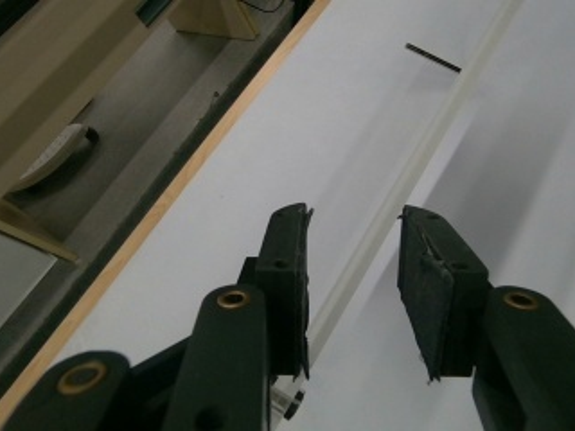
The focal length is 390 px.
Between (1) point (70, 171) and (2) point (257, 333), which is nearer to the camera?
(2) point (257, 333)

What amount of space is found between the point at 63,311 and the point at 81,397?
1.473m

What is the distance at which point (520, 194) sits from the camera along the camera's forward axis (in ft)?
0.977

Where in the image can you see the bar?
(414, 169)

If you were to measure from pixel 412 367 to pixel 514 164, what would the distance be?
0.186 meters

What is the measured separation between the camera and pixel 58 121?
127.4 centimetres

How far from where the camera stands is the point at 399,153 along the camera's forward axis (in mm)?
365

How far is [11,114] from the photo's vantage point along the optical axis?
3.845 feet

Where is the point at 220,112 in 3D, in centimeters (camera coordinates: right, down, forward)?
(-25.7, -40.0, 152.4)

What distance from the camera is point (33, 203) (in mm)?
1716

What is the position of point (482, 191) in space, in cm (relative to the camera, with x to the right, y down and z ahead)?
(16.3, -2.0, 31.3)

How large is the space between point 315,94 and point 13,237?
120.2 centimetres

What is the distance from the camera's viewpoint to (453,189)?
324 mm

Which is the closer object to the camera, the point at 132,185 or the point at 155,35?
the point at 132,185

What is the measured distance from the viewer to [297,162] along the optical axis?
0.412 metres

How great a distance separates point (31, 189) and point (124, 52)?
0.843 meters

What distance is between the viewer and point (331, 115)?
0.426m

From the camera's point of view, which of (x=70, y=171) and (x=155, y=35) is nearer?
(x=70, y=171)
